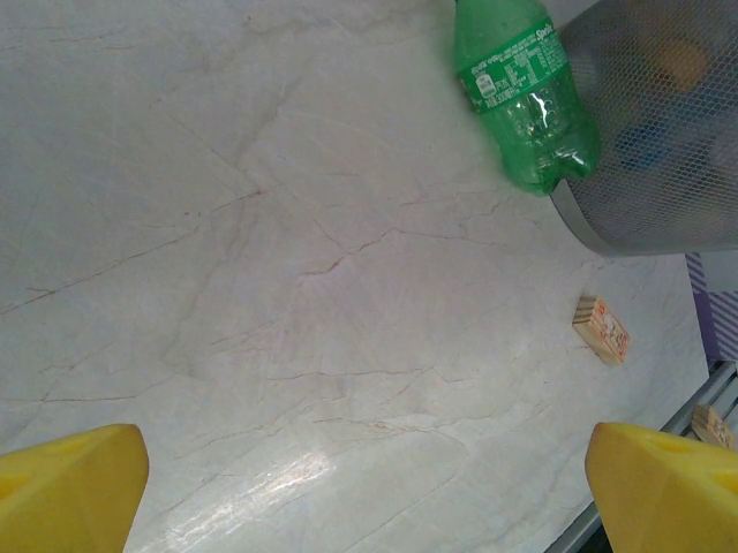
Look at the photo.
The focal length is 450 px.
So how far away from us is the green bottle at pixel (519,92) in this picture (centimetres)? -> Around 27.3 centimetres.
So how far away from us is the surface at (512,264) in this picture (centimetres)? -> Around 32.4 centimetres.
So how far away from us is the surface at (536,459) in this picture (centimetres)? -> Around 32.1 centimetres.
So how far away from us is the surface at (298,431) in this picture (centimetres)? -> Around 22.0 centimetres.
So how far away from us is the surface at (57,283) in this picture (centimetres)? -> Around 17.0 centimetres.
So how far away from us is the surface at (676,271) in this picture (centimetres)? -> Around 48.1 centimetres.
